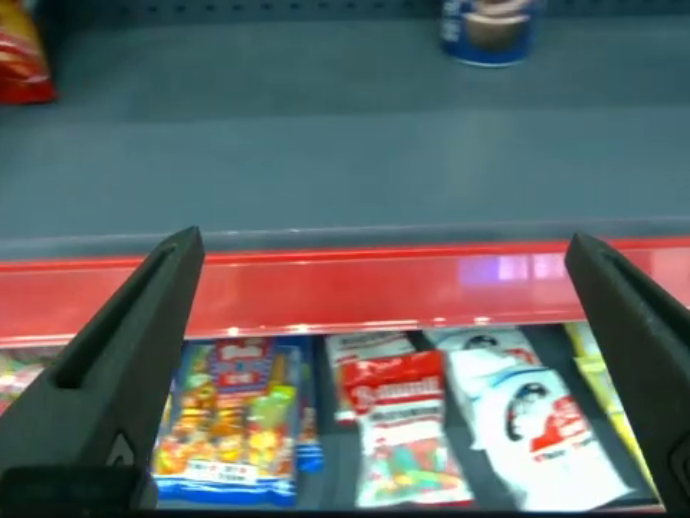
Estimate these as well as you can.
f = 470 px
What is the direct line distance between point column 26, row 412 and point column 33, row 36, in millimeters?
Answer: Best guess: 341mm.
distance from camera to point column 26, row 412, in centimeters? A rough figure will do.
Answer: That's 7cm.
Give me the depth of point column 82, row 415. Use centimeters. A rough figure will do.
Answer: It's about 7cm away.
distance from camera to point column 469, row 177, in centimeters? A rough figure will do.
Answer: Approximately 25cm.
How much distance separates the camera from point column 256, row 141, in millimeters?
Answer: Approximately 277mm.
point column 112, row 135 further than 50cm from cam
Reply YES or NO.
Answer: NO.
